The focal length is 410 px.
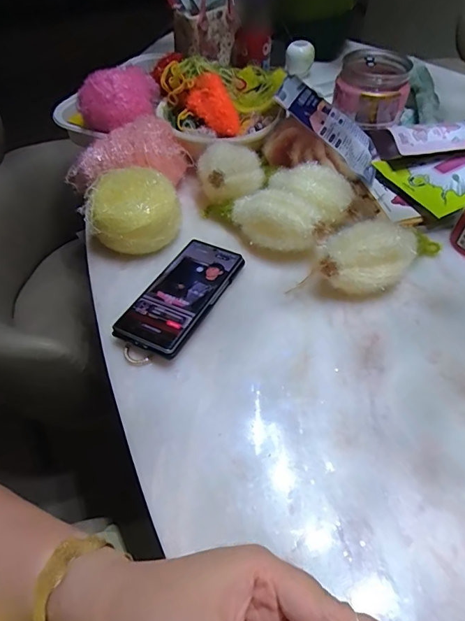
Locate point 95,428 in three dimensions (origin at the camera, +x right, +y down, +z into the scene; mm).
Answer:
(-271, 232, 811)

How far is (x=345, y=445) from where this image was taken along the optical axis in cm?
36.7

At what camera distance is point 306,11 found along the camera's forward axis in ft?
2.505

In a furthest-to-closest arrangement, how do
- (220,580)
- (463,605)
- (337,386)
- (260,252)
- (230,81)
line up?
(230,81) > (260,252) > (337,386) > (463,605) > (220,580)

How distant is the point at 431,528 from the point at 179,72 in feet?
2.127

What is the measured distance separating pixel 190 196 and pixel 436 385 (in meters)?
0.409

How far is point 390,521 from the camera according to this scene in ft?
1.082

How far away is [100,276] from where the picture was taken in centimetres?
51.1

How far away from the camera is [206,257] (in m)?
0.491

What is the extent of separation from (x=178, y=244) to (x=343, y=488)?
340mm

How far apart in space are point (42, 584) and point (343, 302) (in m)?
0.370

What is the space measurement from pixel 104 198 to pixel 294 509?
15.67 inches

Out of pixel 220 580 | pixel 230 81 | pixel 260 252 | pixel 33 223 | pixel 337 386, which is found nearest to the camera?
pixel 220 580

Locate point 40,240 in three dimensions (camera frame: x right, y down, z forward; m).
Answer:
(-0.440, -0.161, 0.941)

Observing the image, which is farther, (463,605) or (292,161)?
(292,161)

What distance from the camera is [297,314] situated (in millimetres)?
461

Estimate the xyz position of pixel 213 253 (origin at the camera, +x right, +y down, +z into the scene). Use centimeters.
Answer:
(-2.2, -6.8, 49.5)

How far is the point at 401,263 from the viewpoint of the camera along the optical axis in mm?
462

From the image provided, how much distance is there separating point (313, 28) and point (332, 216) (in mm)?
535

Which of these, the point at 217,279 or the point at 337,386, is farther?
the point at 217,279

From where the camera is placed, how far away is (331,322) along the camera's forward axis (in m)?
0.453

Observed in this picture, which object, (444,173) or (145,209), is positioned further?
(444,173)

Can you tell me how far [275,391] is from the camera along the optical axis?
0.399m
